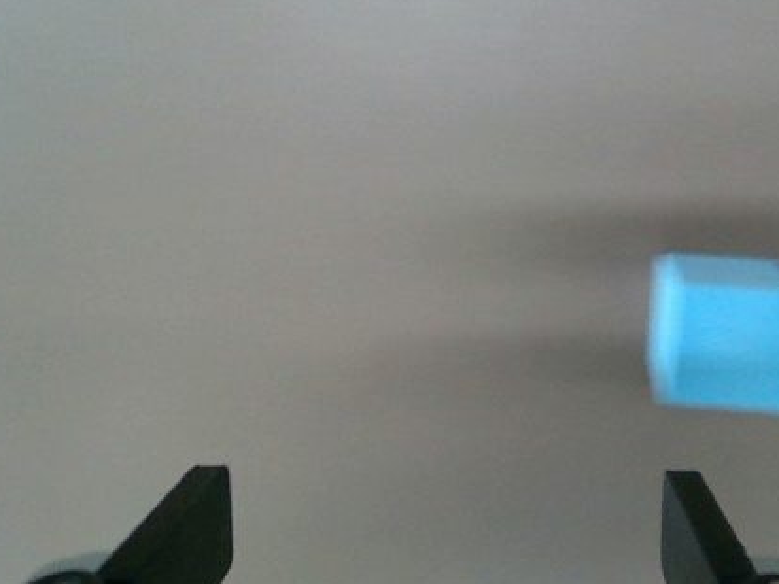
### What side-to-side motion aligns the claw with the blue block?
right by 10.9cm

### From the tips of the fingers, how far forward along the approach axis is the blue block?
15.1cm

